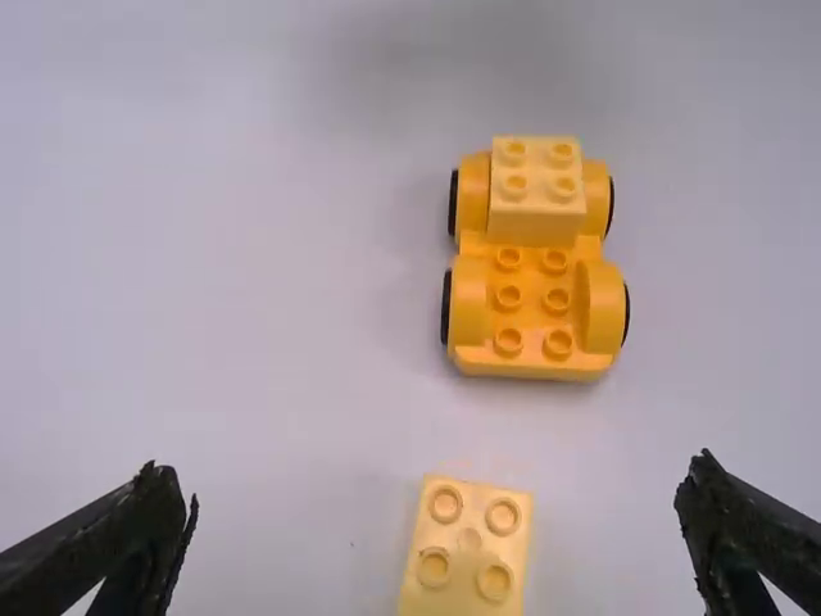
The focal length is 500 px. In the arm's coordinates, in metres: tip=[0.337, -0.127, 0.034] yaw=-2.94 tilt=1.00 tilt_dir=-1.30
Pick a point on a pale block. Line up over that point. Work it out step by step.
Pale block: at (538, 193)
Going straight down, the gripper lands at: (444, 531)
Gap right in the picture ≈ 0.036 m
Gap up in the picture ≈ 0.102 m
Picture right, in the arm's axes = (cos(yaw), sin(yaw)) = (cos(-2.94), sin(-2.94)) = (-0.980, -0.200)
Picture up, in the arm's axes = (-sin(yaw), cos(yaw)) = (0.200, -0.980)
Move = gap right * picture right + gap up * picture up = 0.036 * (-0.980, -0.200) + 0.102 * (0.200, -0.980) = (-0.015, -0.107) m
Goal = tip + move = (0.337, -0.127) + (-0.015, -0.107) = (0.322, -0.234) m
Length of the move = sqrt((-0.015)^2 + (-0.107)^2) = 0.108 m
Lined up already (within 0.02 m)? 0.108 >= 0.02, so no
